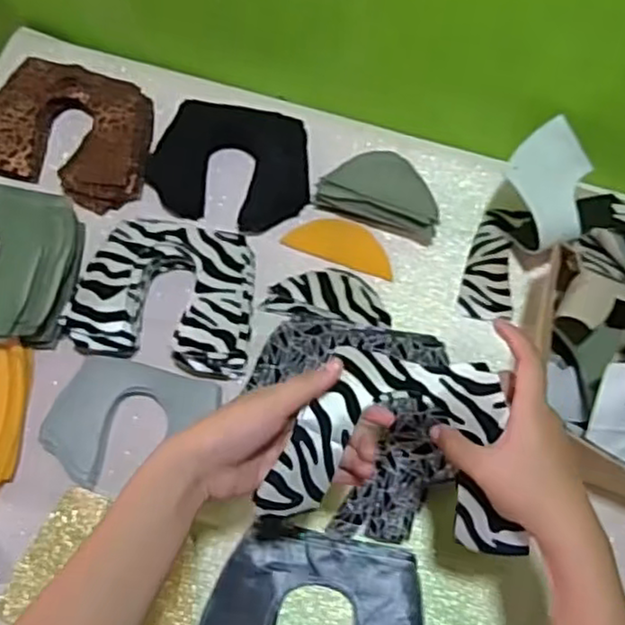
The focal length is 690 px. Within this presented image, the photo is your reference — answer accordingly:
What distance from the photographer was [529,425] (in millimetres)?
420

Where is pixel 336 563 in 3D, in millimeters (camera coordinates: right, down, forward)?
(21, 215, 567)

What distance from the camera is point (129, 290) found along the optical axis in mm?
644

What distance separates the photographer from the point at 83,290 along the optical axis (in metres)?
0.645

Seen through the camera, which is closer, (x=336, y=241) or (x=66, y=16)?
(x=336, y=241)

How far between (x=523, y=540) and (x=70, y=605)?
0.925 feet

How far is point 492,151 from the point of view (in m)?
0.708

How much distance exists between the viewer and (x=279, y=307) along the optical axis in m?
0.672

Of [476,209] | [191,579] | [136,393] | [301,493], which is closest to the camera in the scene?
[301,493]

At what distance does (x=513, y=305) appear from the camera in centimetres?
65.8

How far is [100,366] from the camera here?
636 mm

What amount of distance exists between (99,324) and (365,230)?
27.0 centimetres

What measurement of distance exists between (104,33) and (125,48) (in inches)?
0.98

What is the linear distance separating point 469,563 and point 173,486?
11.55 inches

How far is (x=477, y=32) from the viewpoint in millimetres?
619

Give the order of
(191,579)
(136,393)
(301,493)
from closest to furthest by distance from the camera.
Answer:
(301,493) → (191,579) → (136,393)

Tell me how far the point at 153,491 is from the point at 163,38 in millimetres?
547

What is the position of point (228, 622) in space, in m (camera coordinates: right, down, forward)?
(-0.070, 0.256, 0.542)

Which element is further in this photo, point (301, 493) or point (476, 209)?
point (476, 209)

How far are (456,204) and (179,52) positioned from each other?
1.120 ft

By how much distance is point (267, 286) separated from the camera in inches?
26.81

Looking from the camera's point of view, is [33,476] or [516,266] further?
[516,266]

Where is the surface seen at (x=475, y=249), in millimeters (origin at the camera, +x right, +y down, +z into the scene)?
(161, -60, 692)
